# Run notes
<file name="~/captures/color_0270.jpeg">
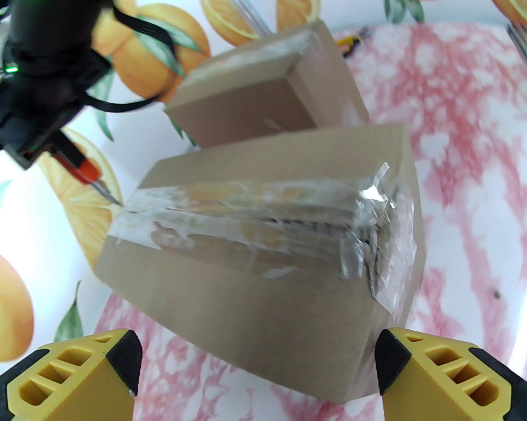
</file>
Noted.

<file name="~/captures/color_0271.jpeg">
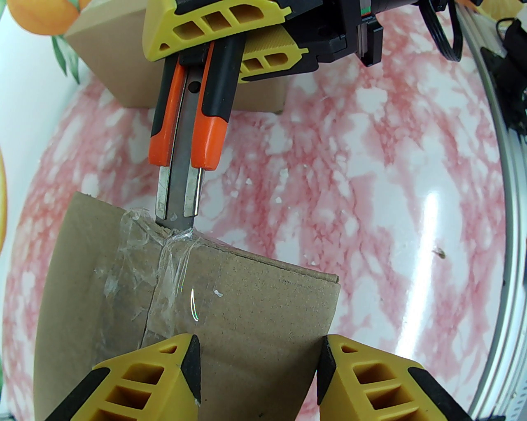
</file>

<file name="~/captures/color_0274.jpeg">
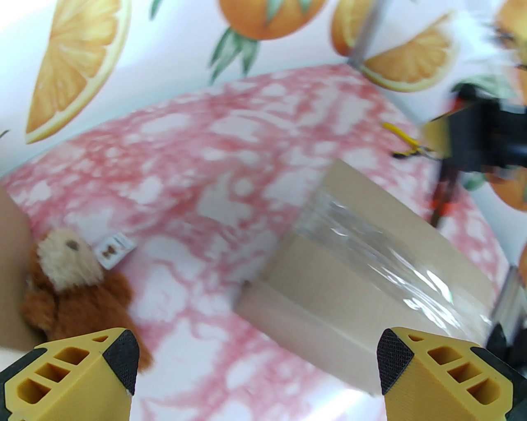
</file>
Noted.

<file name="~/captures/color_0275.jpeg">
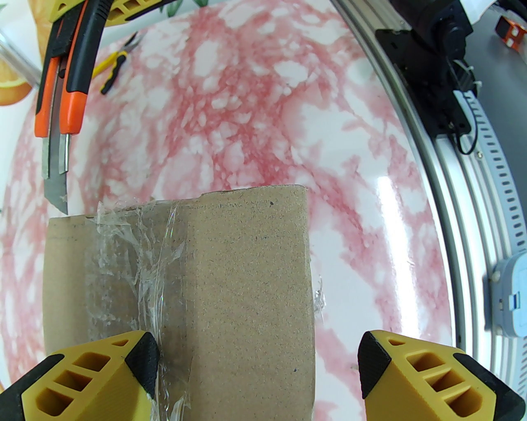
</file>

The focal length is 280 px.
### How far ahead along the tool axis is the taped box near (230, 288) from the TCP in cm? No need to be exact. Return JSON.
{"estimate_cm": 1}

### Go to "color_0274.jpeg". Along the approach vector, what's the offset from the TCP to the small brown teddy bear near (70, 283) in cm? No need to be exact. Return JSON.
{"estimate_cm": 10}

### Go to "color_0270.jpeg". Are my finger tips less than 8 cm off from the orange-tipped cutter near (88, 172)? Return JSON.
{"estimate": false}

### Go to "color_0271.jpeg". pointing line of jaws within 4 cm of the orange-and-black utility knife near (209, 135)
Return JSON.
{"estimate": false}

